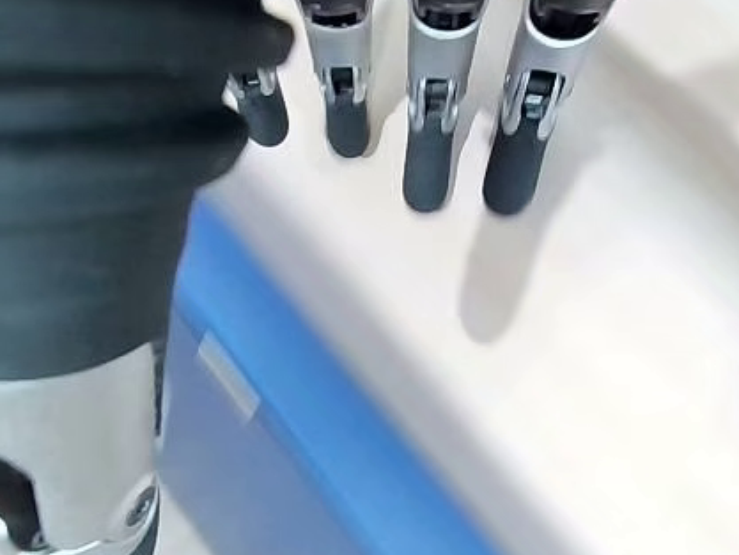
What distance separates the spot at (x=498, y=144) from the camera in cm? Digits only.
15.0
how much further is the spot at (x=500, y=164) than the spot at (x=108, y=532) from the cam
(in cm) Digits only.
7.6
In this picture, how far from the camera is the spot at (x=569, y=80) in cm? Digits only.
13.7
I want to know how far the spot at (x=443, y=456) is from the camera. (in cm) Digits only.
20.2
